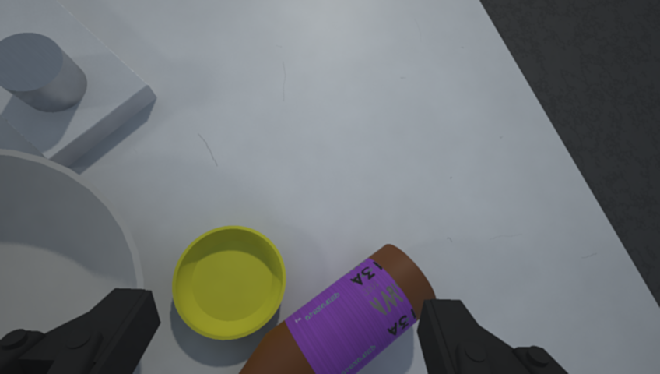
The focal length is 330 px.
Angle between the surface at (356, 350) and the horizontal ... 20 degrees
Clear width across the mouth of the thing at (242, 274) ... 0.058 meters
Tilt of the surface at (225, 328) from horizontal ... 53 degrees
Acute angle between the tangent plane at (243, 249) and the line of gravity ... 90 degrees
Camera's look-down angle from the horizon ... 73 degrees
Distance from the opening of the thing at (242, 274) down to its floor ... 0.010 meters
